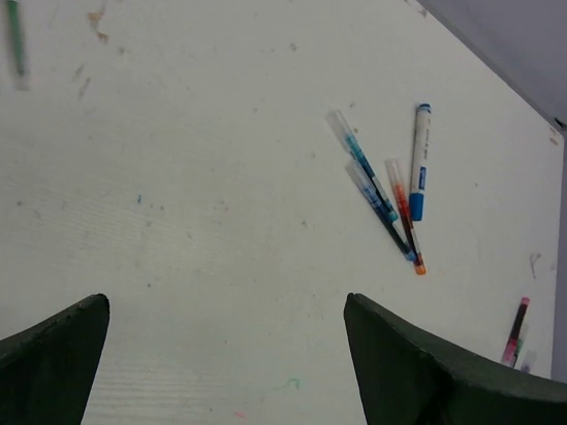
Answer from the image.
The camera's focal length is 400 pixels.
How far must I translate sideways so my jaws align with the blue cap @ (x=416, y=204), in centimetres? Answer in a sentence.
The horizontal offset in the image from the tool tip to the blue cap @ (x=416, y=204) is 19.8 cm to the right.
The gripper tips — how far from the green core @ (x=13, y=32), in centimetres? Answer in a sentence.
The green core @ (x=13, y=32) lies roughly 23.9 cm from the fingertips.
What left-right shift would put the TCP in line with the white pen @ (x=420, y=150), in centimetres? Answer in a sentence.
The horizontal offset in the image from the tool tip to the white pen @ (x=420, y=150) is 20.9 cm to the right.
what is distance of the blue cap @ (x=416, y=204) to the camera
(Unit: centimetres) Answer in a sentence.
The camera's distance to the blue cap @ (x=416, y=204) comes out to 46.5 cm.
